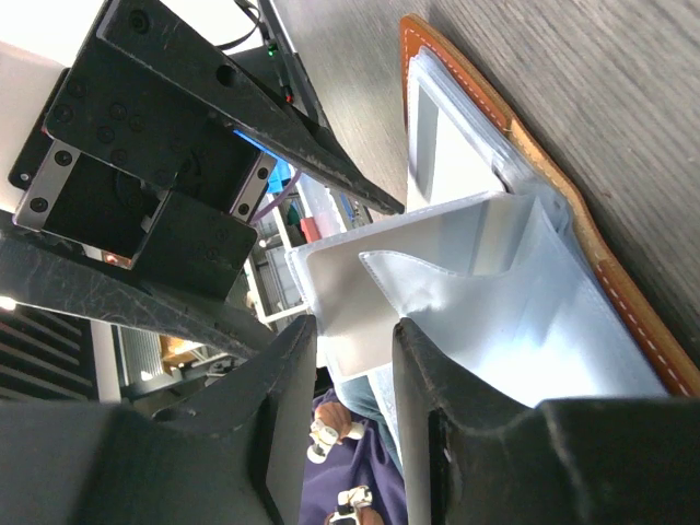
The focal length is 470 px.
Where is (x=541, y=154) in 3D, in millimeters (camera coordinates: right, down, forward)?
(45, -25, 110)

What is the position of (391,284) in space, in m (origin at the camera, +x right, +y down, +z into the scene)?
(0.011, 0.006, 0.127)

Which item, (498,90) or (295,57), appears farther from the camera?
(295,57)

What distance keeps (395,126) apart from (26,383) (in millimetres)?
3843

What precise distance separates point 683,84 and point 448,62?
0.242ft

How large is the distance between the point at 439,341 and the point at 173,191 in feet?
0.418

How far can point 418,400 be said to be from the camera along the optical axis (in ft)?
0.276

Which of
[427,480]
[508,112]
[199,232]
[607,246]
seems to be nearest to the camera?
[427,480]

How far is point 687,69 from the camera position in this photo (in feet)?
0.234

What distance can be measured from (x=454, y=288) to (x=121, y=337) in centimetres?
446.5

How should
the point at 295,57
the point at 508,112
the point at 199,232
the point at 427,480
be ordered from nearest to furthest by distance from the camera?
the point at 427,480
the point at 508,112
the point at 199,232
the point at 295,57

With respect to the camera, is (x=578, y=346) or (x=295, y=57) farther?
(x=295, y=57)

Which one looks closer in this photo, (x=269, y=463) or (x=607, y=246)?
(x=269, y=463)

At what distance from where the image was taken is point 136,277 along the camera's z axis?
18.3cm

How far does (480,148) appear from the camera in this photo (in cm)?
12.3

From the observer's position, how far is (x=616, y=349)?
92 mm

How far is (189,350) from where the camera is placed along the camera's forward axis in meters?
4.057

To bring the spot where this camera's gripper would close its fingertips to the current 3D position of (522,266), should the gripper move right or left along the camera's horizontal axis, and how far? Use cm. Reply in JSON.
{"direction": "right", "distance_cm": 4.3}

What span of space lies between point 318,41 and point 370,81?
0.373 ft

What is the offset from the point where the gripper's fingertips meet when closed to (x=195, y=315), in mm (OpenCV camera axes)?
(-58, 0, 28)

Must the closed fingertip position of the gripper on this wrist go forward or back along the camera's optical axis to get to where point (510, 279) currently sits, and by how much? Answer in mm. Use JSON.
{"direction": "back", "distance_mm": 27}

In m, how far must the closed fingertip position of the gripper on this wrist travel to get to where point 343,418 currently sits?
0.998

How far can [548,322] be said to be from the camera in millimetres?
114

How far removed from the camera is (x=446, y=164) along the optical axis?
0.145 meters

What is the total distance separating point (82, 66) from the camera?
0.545 feet

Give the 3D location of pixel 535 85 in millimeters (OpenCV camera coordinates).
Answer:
(44, -41, 110)
